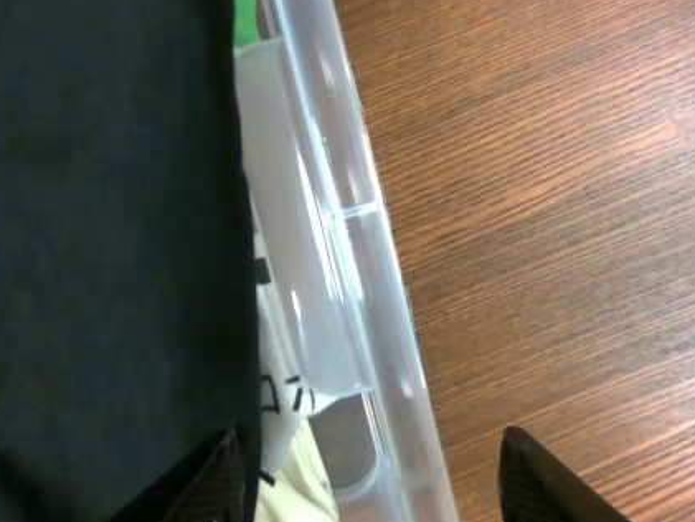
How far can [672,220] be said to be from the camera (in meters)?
0.225

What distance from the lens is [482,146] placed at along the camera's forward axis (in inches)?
8.90

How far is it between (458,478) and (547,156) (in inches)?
5.78

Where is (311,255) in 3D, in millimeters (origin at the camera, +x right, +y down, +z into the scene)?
(-15, -2, 227)

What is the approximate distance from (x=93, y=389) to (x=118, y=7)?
15.4 centimetres

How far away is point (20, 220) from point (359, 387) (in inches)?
6.06

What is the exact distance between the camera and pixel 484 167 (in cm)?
22.7

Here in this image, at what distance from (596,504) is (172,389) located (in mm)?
196

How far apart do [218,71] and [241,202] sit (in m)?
0.054

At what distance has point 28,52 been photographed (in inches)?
8.54

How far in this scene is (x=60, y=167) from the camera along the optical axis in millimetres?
221

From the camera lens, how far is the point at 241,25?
222 mm

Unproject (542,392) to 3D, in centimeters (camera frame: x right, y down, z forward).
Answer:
(8.6, 5.8, 23.2)

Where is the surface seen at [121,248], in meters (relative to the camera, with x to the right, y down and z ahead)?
(-0.092, -0.005, 0.224)

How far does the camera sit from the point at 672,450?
233 millimetres

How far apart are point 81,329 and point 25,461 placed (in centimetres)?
5.8

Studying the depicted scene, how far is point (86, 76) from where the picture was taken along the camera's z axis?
21.9cm

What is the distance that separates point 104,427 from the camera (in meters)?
0.225
